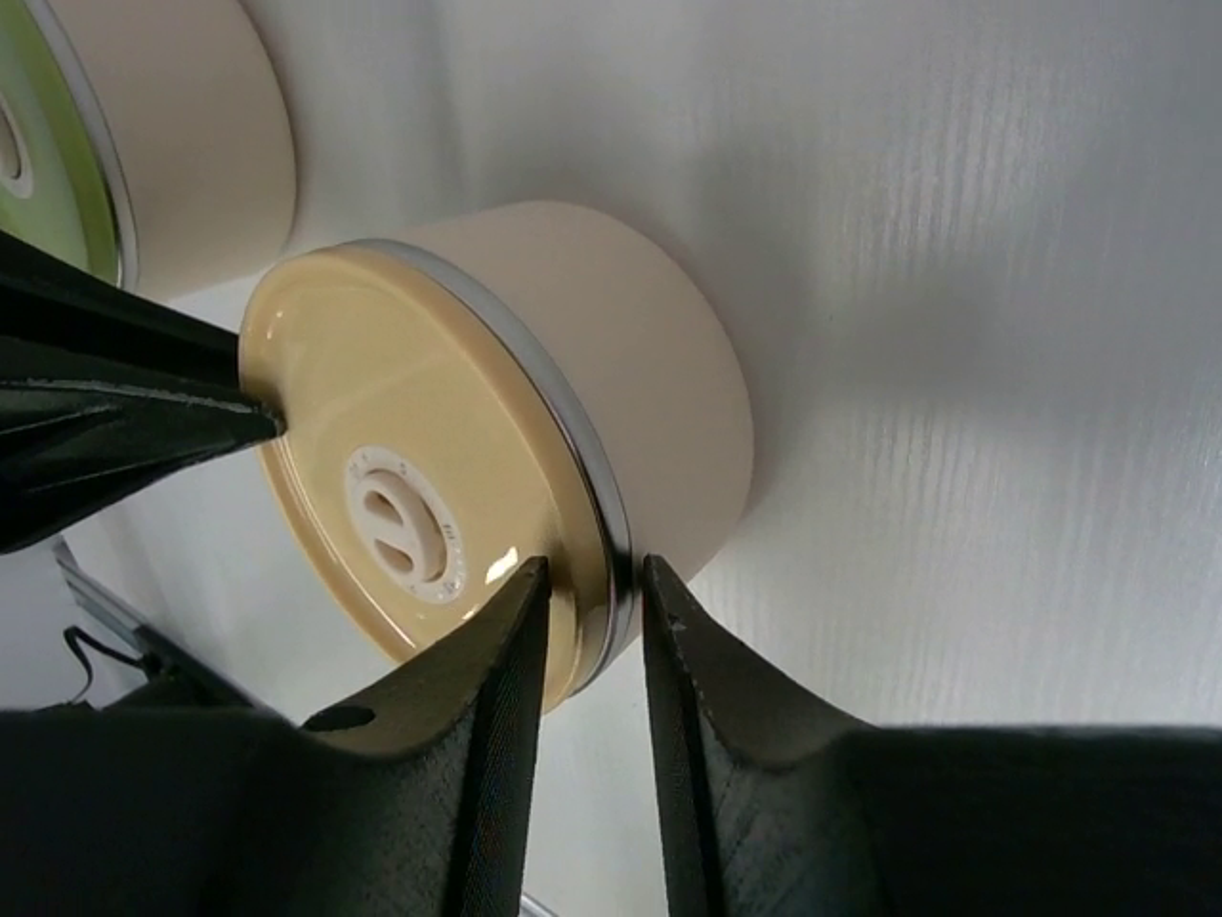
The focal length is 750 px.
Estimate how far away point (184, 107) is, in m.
0.214
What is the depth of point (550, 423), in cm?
13.4
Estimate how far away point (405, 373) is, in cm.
15.0
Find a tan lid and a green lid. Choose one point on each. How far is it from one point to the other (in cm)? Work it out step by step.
Tan lid: pixel (422, 469), depth ~ 16.1 cm
Green lid: pixel (58, 209), depth ~ 22.3 cm
Difference across the image ~ 14.9 cm
Depth difference = 22.3 - 16.1 = 6.2 cm
Straight-line distance = sqrt(difference across the image**2 + depth difference**2) = sqrt(14.9**2 + 6.2**2) = 16.1 cm
